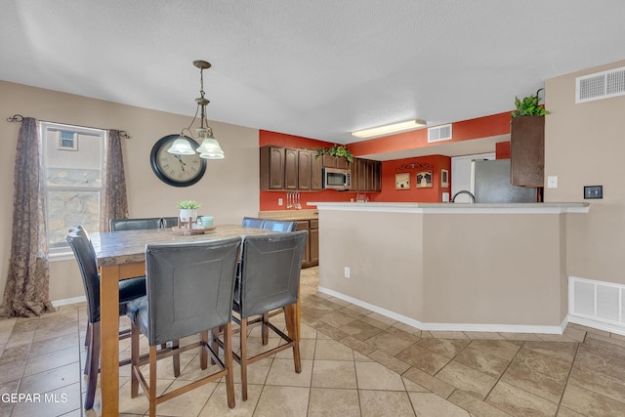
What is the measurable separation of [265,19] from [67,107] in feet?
9.13

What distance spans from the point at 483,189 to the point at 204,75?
3619 millimetres

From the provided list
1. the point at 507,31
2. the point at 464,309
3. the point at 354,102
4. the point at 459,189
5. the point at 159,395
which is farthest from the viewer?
the point at 459,189

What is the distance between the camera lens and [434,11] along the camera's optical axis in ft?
6.14

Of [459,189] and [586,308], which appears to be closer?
[586,308]

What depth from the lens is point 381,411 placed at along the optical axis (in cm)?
158

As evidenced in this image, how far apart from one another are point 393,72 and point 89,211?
3847 millimetres

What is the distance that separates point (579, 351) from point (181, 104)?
471 cm

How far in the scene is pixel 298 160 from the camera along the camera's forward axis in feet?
16.9

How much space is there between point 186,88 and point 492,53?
301cm

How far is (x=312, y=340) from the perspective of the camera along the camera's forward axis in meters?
2.40

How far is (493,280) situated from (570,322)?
38.2 inches

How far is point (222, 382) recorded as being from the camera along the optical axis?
1872 mm

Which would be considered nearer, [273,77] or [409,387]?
[409,387]

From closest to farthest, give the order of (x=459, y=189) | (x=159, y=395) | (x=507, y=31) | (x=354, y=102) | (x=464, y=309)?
(x=159, y=395) < (x=507, y=31) < (x=464, y=309) < (x=354, y=102) < (x=459, y=189)

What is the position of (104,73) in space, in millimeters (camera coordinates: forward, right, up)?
(2734, -2002, 1300)

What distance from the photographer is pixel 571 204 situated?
2469 millimetres

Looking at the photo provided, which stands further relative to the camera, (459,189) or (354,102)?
(459,189)

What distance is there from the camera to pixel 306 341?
2385mm

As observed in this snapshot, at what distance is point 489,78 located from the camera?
2.91m

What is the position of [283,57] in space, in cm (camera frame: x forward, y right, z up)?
(247, -25, 132)

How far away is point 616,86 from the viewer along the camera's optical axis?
2.49 meters

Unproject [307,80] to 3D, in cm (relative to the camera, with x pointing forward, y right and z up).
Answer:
(296, -6, 133)
